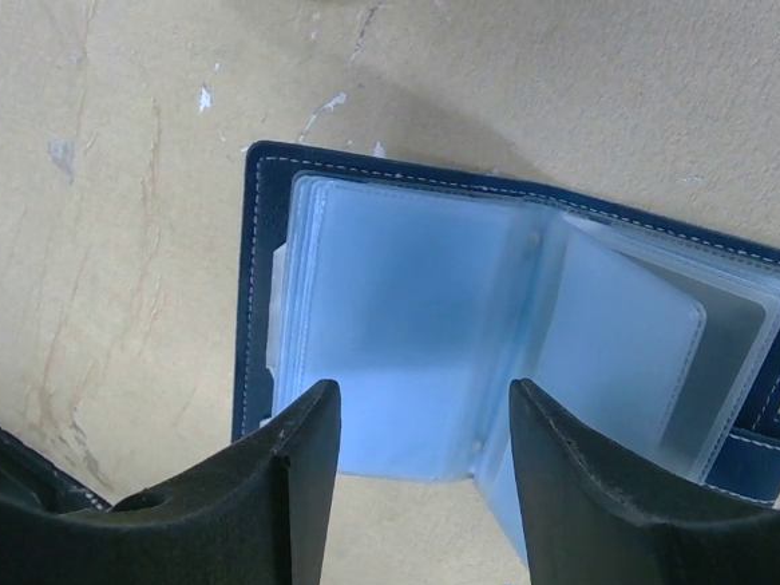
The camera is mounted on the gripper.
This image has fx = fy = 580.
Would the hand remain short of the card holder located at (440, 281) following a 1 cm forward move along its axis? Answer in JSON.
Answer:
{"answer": true}
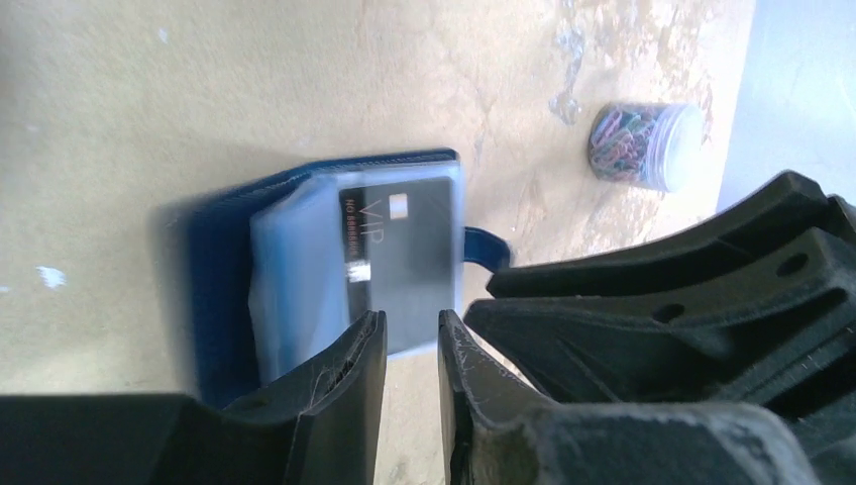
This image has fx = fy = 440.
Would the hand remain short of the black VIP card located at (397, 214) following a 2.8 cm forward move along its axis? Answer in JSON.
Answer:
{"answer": true}
